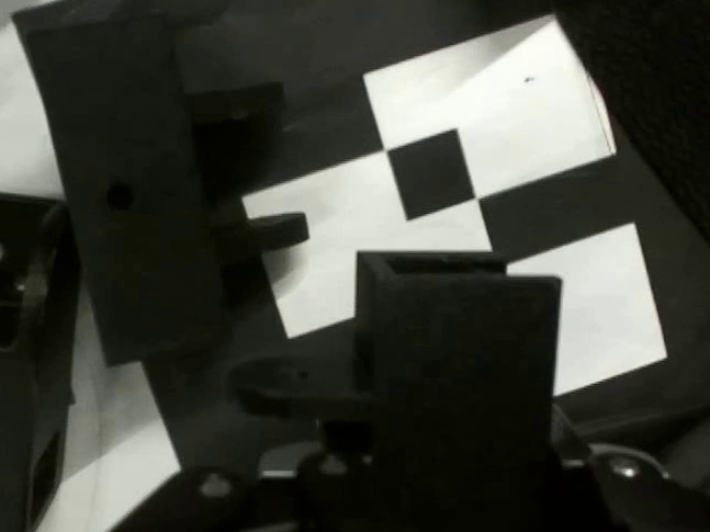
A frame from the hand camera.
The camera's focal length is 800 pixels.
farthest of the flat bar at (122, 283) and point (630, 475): the flat bar at (122, 283)
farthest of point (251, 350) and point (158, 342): point (251, 350)
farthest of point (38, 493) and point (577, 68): point (577, 68)
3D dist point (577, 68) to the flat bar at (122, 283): 139 millimetres
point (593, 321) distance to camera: 242 millimetres
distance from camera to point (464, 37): 228 millimetres
